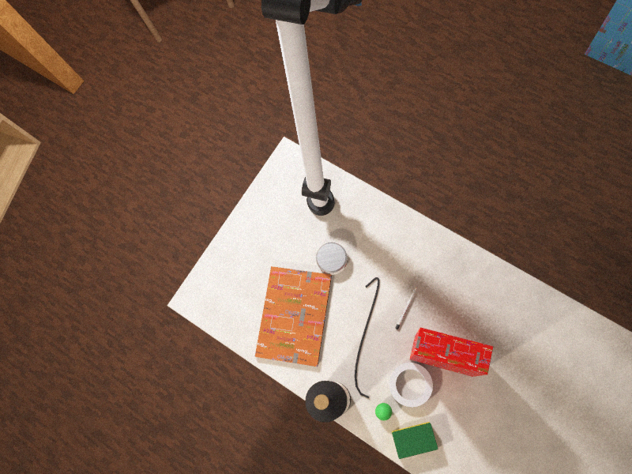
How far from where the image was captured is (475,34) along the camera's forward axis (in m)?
2.491

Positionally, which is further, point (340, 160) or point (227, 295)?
point (340, 160)

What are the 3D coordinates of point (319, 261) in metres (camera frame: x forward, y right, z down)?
(1.520, 0.010, 0.065)

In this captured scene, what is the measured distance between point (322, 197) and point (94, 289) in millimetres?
1374

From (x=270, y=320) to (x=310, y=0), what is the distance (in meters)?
0.862

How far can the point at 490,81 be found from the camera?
2424 mm

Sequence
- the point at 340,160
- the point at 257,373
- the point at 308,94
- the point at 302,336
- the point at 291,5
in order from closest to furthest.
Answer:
the point at 291,5 → the point at 308,94 → the point at 302,336 → the point at 257,373 → the point at 340,160

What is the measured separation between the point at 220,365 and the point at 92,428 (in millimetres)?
565

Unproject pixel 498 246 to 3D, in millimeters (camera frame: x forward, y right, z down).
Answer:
(2238, 723, 36)

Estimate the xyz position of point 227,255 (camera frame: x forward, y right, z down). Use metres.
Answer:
(1.591, -0.251, 0.052)

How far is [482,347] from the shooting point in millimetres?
1234

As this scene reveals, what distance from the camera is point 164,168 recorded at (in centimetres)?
249.6

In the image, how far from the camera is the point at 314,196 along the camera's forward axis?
4.786 ft

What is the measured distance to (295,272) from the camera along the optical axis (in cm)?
153.9

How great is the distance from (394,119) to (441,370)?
1.300 metres

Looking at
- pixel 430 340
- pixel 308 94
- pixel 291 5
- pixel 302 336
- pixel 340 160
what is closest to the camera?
pixel 291 5

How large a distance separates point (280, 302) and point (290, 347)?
0.403 ft

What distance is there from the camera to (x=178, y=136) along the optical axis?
2529 millimetres

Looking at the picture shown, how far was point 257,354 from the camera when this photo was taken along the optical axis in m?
1.493

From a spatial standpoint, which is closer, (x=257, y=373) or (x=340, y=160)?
(x=257, y=373)

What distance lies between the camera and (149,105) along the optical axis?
2588mm

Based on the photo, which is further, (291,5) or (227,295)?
(227,295)

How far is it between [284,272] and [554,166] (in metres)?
1.356
